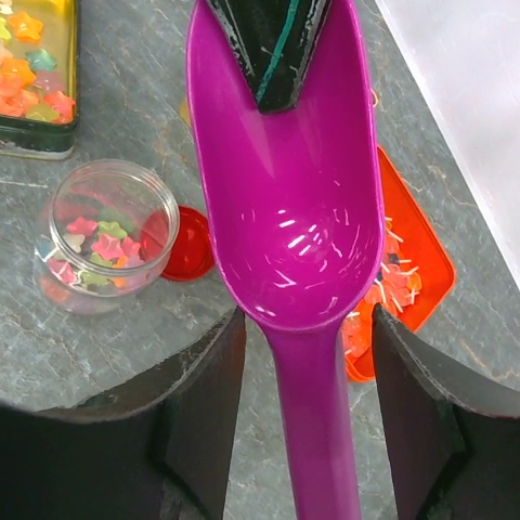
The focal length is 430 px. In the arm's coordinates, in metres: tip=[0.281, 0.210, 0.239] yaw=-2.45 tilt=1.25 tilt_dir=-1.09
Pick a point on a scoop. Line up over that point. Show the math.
Scoop: at (290, 179)
Going straight down, the gripper lands at: (308, 320)
Error right in the picture ≈ -0.010 m
Error up in the picture ≈ 0.050 m
Picture right, in the arm's axes = (cos(yaw), sin(yaw)) = (cos(-2.45), sin(-2.45)) = (-0.770, -0.638)
Picture up, in the arm's axes = (-sin(yaw), cos(yaw)) = (0.638, -0.770)
Move = error right · picture right + error up · picture up = -0.010 · (-0.770, -0.638) + 0.050 · (0.638, -0.770) = (0.040, -0.032) m
New position = tip + move = (0.281, 0.210) + (0.040, -0.032) = (0.321, 0.178) m
Distance to move = √(0.040² + (-0.032)²) = 0.051 m
Already lined up (within 0.02 m)? 0.051 ≥ 0.02, so no
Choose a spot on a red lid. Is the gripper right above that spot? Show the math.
Red lid: at (192, 260)
Going straight down, the gripper lands at: (308, 320)
Error right in the picture ≈ 0.021 m (as if seen from straight overhead; perspective puts the point's pixel left of the landing spot)
Error up in the picture ≈ 0.088 m
Picture right, in the arm's axes = (cos(yaw), sin(yaw)) = (cos(-2.45), sin(-2.45)) = (-0.770, -0.638)
Picture up, in the arm's axes = (-sin(yaw), cos(yaw)) = (0.638, -0.770)
Move = error right · picture right + error up · picture up = 0.021 · (-0.770, -0.638) + 0.088 · (0.638, -0.770) = (0.040, -0.081) m
New position = tip + move = (0.281, 0.210) + (0.040, -0.081) = (0.321, 0.129) m
Distance to move = √(0.040² + (-0.081)²) = 0.090 m
Lined up (within 0.02 m)? 0.090 ≥ 0.02, so no
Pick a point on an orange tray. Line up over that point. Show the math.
Orange tray: at (420, 246)
Going straight down, the gripper lands at: (308, 320)
Error right in the picture ≈ 0.270 m
Error up in the picture ≈ 0.141 m
Picture right, in the arm's axes = (cos(yaw), sin(yaw)) = (cos(-2.45), sin(-2.45)) = (-0.770, -0.638)
Picture up, in the arm's axes = (-sin(yaw), cos(yaw)) = (0.638, -0.770)
Move = error right · picture right + error up · picture up = 0.270 · (-0.770, -0.638) + 0.141 · (0.638, -0.770) = (-0.118, -0.281) m
New position = tip + move = (0.281, 0.210) + (-0.118, -0.281) = (0.163, -0.071) m
Distance to move = √((-0.118)² + (-0.281)²) = 0.305 m
Already lined up (within 0.02 m)? 0.305 ≥ 0.02, so no
